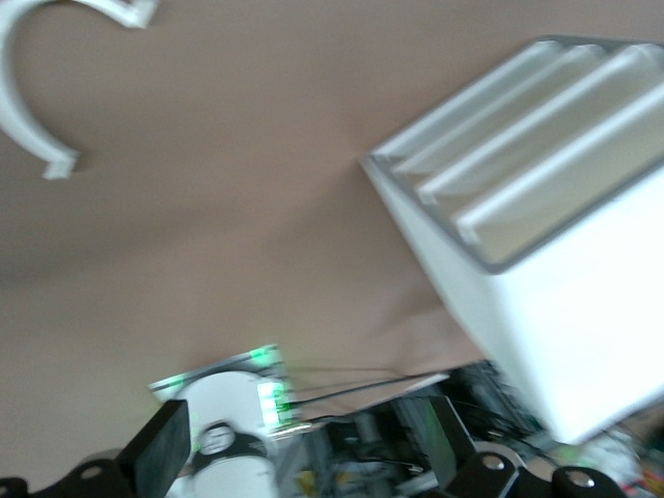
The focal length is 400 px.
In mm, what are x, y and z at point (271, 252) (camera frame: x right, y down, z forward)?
(-88, -1, 557)

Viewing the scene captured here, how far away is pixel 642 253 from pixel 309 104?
14.20 inches

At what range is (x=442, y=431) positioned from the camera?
0.124m

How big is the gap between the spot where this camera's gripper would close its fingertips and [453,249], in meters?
0.218

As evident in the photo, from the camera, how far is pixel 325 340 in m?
0.682

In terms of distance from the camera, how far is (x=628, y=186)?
0.295 m

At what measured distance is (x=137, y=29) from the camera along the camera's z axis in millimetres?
378

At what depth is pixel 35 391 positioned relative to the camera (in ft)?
1.815

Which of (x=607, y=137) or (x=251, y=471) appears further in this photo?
(x=251, y=471)

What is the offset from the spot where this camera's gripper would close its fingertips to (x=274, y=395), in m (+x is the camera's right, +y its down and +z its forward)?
(-0.095, 0.185, 0.533)

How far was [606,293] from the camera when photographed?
350 mm

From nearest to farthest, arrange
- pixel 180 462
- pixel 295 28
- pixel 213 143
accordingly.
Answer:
pixel 180 462
pixel 295 28
pixel 213 143

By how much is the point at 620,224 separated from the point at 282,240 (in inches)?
14.98

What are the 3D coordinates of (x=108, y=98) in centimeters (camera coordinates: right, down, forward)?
(-22.8, -15.6, 40.0)

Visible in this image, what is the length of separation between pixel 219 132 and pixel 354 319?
371 millimetres

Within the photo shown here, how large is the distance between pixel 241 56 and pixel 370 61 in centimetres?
14.7

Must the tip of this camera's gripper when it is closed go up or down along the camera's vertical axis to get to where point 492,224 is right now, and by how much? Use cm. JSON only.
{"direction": "up", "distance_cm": 8.7}

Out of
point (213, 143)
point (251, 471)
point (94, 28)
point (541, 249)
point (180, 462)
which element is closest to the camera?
point (180, 462)

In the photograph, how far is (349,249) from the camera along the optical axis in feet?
1.952

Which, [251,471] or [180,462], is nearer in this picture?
[180,462]

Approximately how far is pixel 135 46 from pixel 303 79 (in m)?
0.170

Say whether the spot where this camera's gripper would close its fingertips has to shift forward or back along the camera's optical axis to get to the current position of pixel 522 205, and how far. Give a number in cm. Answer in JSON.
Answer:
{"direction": "forward", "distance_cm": 17.3}

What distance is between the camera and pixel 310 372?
0.714 m

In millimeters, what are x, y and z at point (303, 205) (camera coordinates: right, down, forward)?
(-42, -63, 533)

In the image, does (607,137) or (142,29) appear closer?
(607,137)

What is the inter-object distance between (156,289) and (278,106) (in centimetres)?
28.6

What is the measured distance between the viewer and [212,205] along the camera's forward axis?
1.621 feet
